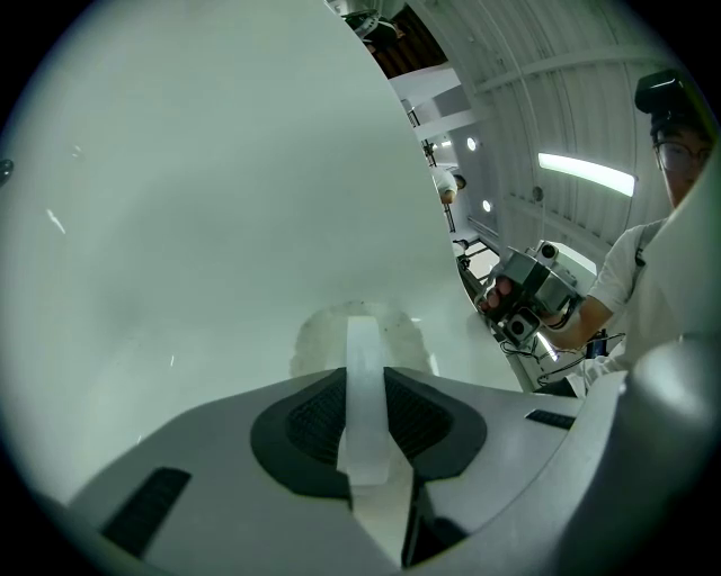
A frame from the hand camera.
Q: Quick one: the point at (330, 192) or the point at (370, 228), which is farther out from the camera?
[A] the point at (330, 192)
[B] the point at (370, 228)
A: [B]
Q: If I'm looking through this camera, how far away is the point at (302, 188)?
[A] 13.8 cm
[B] 21.4 cm
A: [A]
Q: Judge whether the point at (454, 268) lies more than 30 cm away from the camera.
[A] Yes
[B] No
A: [B]
Q: how far away is the point at (382, 213) from the camera in this shot
[A] 16.7 cm
[B] 34.5 cm
A: [A]
Q: how far between the point at (454, 268) and the point at (377, 228)
[A] 28.9 cm
[B] 12.5 cm
[C] 19.0 cm
[D] 43.8 cm
A: [B]
